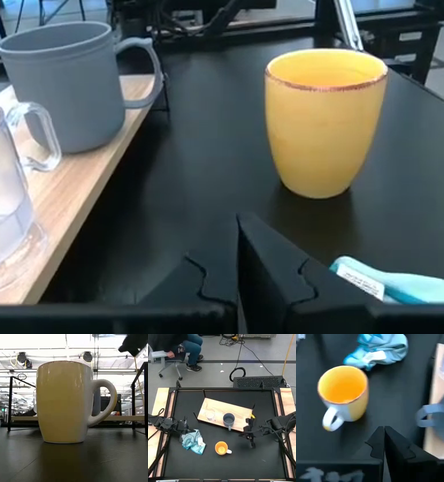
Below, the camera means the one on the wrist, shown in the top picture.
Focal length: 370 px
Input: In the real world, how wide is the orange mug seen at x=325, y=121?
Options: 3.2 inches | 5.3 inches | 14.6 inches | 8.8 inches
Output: 3.2 inches
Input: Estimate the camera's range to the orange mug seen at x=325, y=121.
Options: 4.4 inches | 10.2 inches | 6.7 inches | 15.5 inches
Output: 10.2 inches
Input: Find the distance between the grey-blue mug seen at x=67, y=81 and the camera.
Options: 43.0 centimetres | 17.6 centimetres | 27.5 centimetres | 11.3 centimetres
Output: 27.5 centimetres
